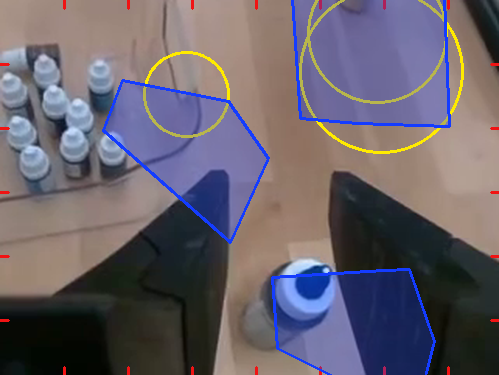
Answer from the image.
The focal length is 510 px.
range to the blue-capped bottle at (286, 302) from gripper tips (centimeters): 15.2
